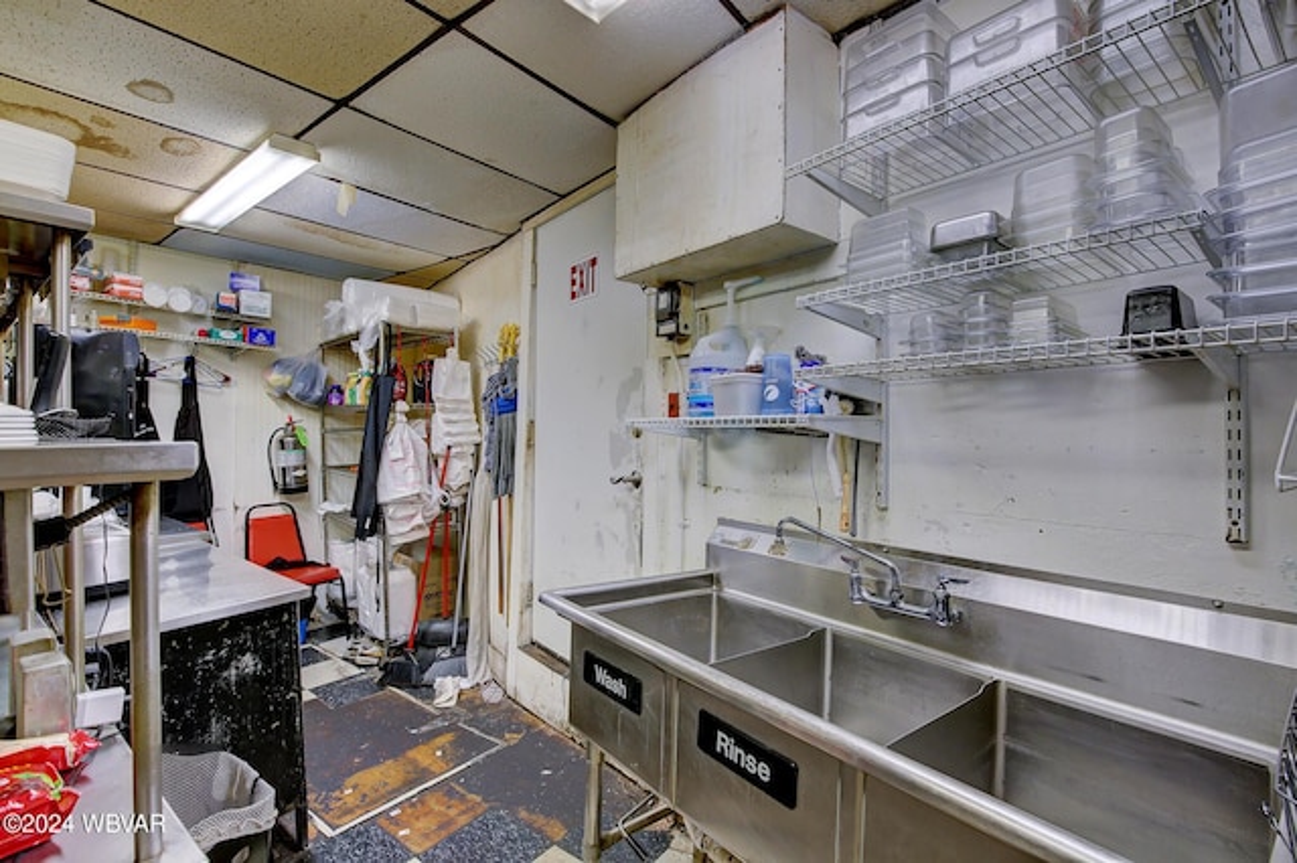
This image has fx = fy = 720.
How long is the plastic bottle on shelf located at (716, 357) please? 0.38 m
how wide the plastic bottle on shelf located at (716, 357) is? 0.14 m
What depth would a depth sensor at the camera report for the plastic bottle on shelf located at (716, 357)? 1.86 m
